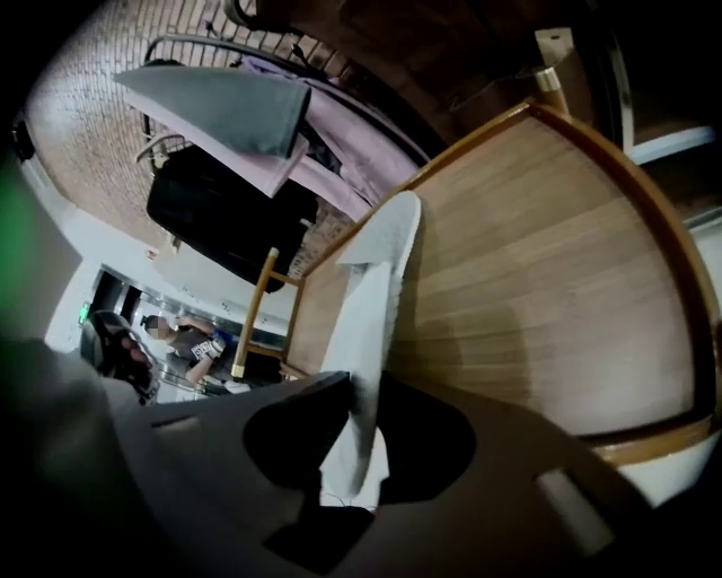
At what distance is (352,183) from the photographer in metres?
0.368

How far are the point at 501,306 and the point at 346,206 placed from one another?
1.423 feet

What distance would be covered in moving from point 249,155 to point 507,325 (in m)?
0.387

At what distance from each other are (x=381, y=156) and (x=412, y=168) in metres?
0.066

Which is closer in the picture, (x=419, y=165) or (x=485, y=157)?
(x=485, y=157)

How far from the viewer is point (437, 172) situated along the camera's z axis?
175 mm

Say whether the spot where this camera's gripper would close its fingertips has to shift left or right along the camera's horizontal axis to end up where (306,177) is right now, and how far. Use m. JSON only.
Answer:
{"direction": "left", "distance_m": 0.139}

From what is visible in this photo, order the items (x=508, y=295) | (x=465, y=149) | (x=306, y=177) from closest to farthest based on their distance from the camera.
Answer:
(x=508, y=295)
(x=465, y=149)
(x=306, y=177)

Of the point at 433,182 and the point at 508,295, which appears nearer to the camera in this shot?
the point at 508,295

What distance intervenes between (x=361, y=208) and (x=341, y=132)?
0.207m

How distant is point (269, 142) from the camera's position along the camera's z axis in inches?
7.22

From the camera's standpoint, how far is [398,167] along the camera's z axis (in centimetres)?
27.4

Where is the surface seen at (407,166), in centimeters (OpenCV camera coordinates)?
(8.4, -23.4, 28.0)

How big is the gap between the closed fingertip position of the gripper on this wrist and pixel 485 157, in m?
0.220

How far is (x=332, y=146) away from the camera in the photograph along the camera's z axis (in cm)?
28.2

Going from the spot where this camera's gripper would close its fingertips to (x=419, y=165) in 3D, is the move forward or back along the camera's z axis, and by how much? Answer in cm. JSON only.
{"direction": "forward", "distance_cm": 18.8}

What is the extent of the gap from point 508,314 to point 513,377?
3.6 cm

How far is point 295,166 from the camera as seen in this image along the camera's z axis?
0.264m

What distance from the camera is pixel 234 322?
77.01 inches

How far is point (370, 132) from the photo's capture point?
0.797ft

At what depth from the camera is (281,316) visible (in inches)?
66.84

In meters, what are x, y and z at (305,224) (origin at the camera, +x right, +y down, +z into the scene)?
(-0.244, -0.269, 0.665)

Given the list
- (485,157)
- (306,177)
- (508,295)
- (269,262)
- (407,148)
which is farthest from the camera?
(269,262)

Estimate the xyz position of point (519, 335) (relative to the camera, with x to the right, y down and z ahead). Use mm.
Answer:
(85, 26, 73)

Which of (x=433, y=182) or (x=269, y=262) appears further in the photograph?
(x=269, y=262)

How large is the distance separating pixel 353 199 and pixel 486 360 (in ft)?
1.445

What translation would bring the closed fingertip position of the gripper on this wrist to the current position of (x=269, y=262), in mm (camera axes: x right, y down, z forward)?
(-290, -136, 386)
